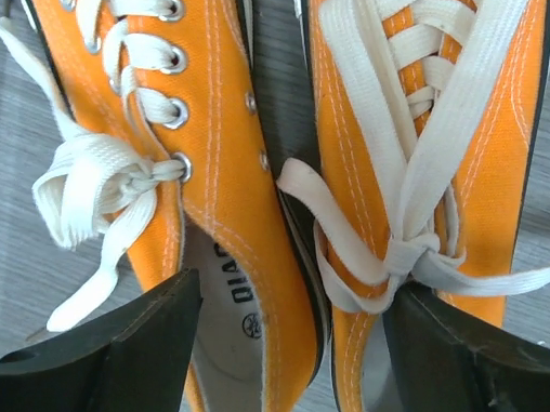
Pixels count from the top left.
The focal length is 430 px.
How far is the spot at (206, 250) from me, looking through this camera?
It's roughly 15.6cm from the lens.
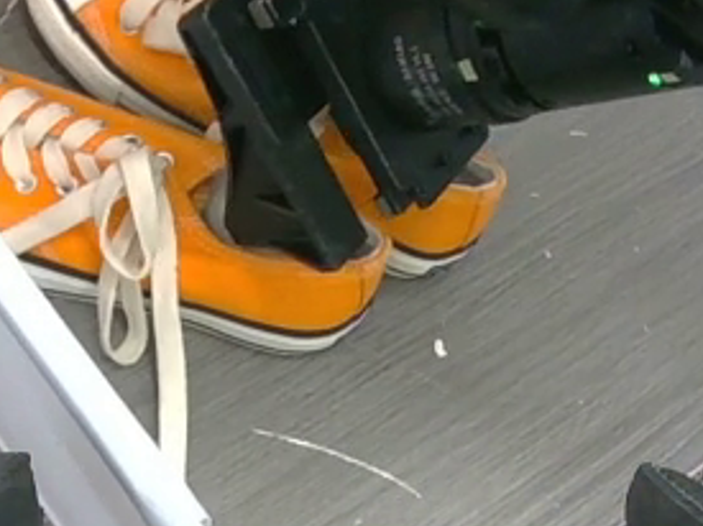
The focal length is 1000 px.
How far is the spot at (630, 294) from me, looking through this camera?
It's roughly 50.4cm from the lens.
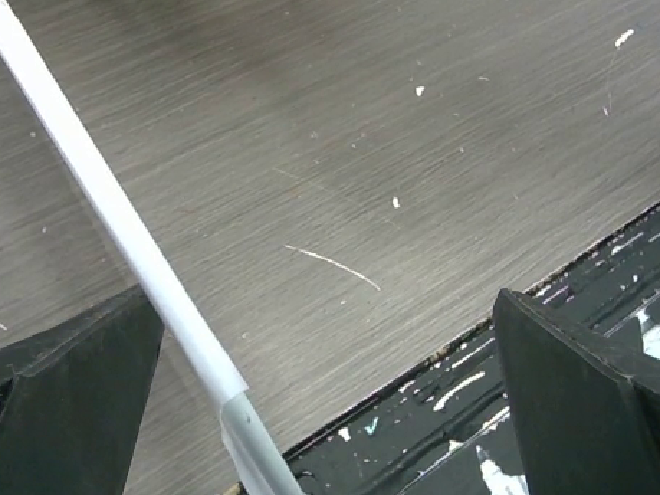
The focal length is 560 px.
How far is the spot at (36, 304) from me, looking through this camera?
It's roughly 37.7cm from the lens.
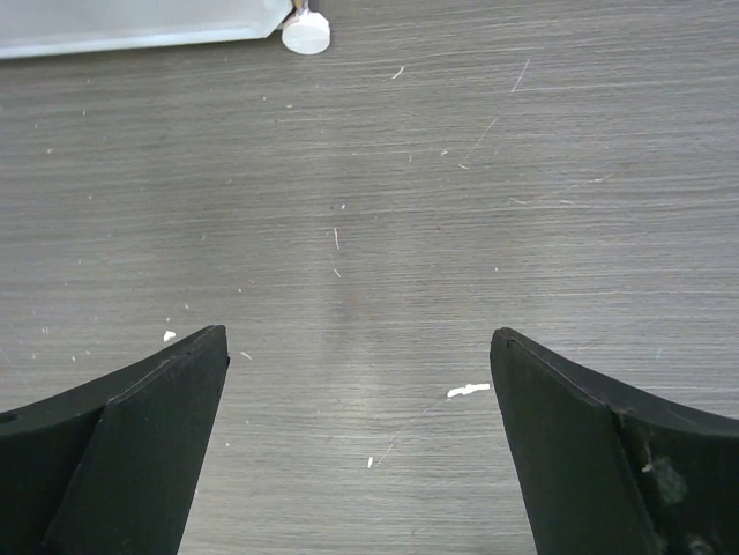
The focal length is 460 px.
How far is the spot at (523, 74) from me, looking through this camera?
It's roughly 34.3cm from the lens.
